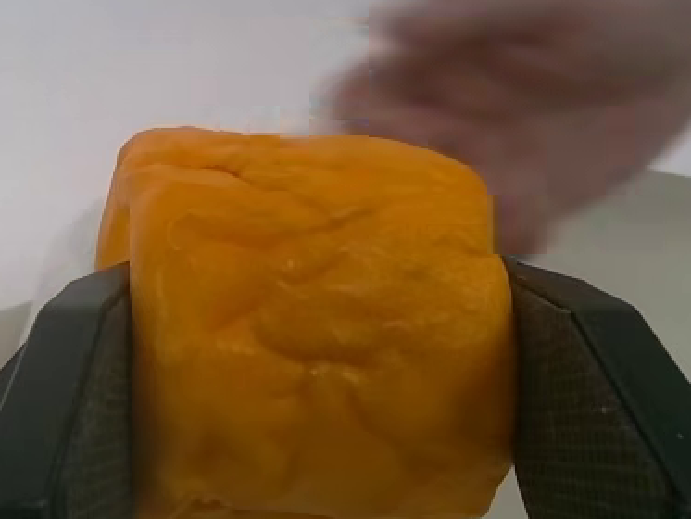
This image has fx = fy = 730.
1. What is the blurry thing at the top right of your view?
A person's hand
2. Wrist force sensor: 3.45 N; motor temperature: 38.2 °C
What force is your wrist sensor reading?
My wrist sensor is reading 3.45 N.
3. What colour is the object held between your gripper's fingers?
Orange
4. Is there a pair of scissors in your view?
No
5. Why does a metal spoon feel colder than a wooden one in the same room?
Metal conducts heat away from your hand faster than wood does.
6. Looking at this photo, what's the depth of point (x=28, y=399)?
6.4 cm
